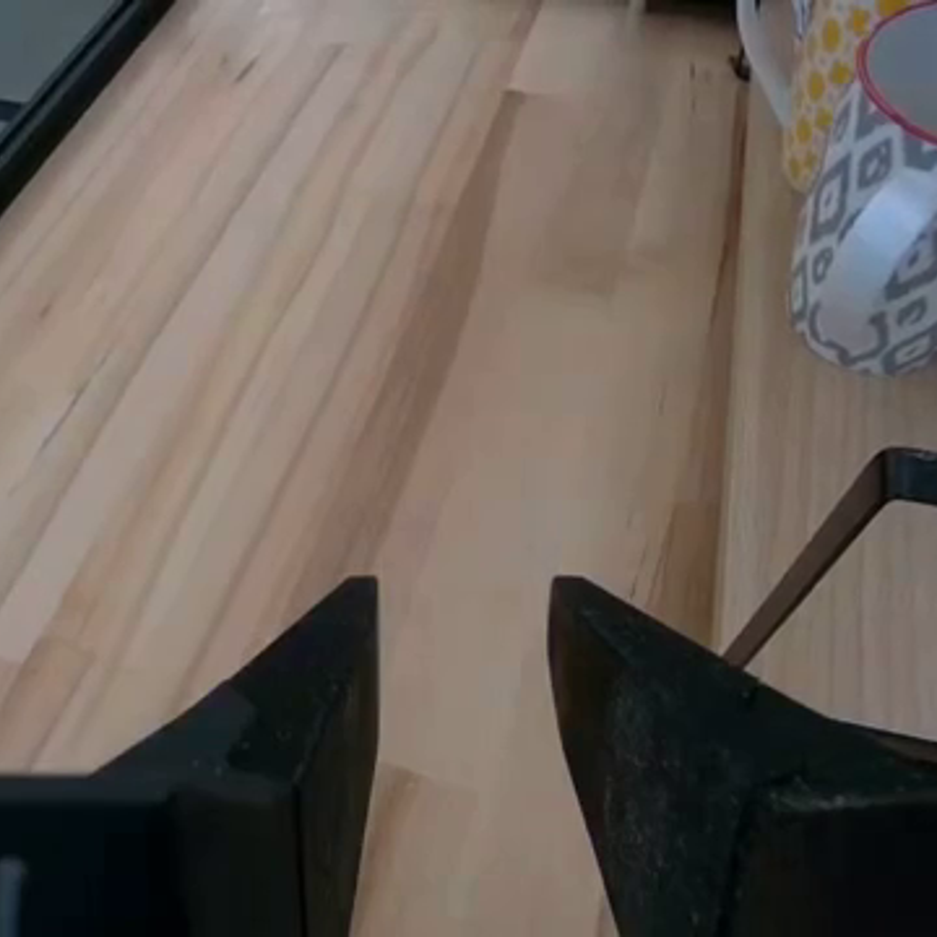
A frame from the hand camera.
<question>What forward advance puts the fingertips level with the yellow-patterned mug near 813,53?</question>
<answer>28.0 cm</answer>
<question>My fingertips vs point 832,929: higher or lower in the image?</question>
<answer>higher</answer>
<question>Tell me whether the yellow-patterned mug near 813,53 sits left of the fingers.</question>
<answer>nope</answer>
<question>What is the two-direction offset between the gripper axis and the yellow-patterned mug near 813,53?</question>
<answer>15.5 cm right and 10.1 cm up</answer>
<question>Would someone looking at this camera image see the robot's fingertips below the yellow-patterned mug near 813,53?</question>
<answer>yep</answer>
